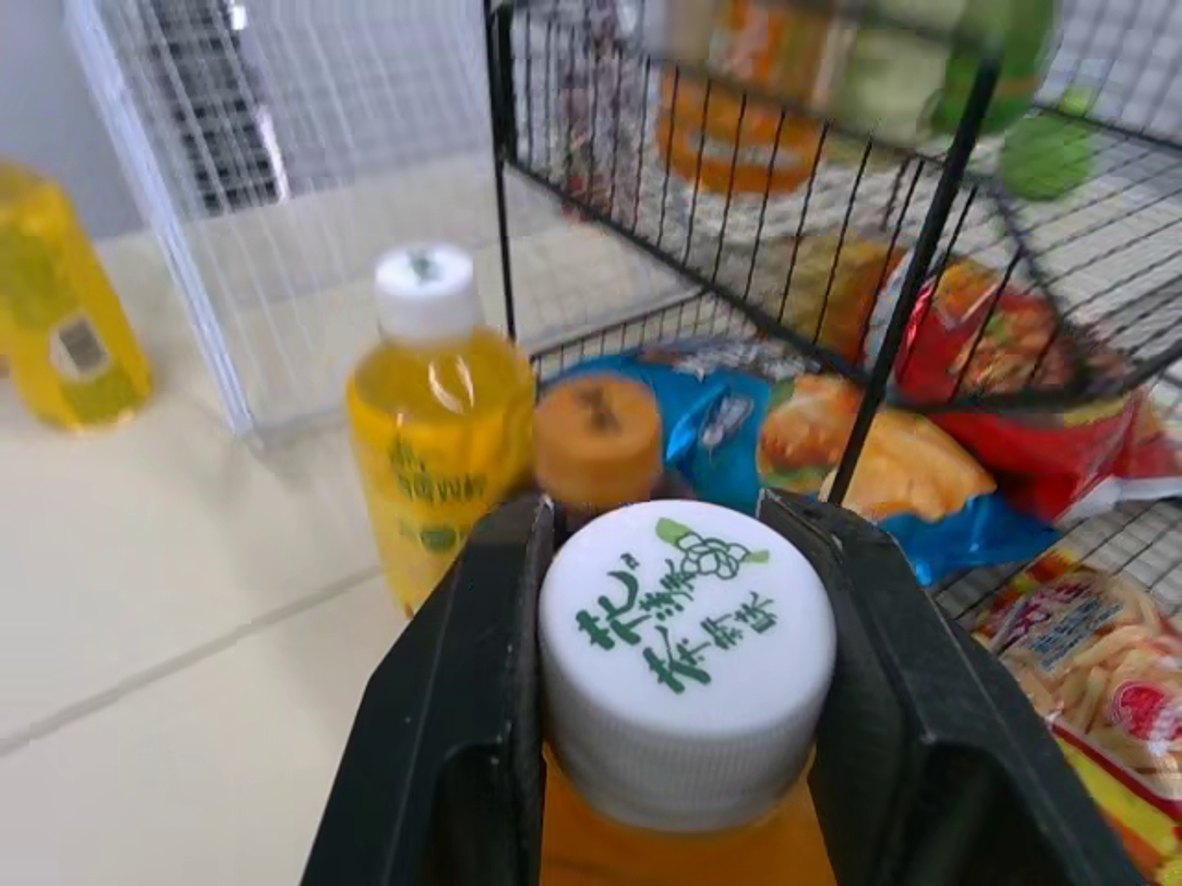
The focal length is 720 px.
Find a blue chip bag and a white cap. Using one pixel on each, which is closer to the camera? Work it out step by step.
Blue chip bag: at (758, 423), depth ≈ 26.5 cm
White cap: at (687, 635), depth ≈ 7.1 cm
Depths: 7.1 < 26.5
Answer: white cap
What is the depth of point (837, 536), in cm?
8.0
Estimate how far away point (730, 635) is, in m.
0.07
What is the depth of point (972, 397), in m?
0.15
